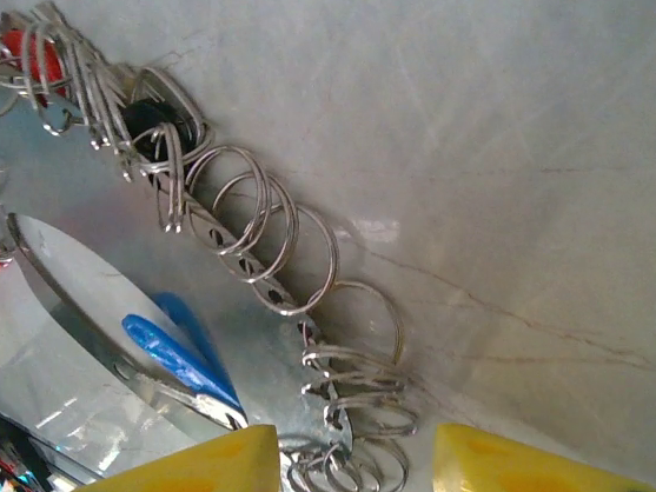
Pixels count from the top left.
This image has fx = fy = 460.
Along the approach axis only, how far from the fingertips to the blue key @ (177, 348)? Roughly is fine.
Ignoring sideways offset, the blue key @ (177, 348) is ahead of the fingertips along the gripper's pointing direction by 2 in.
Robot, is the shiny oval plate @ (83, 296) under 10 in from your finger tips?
yes
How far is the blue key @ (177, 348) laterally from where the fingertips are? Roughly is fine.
I need to move sideways to line up with the blue key @ (177, 348), and the move is 2 in left.
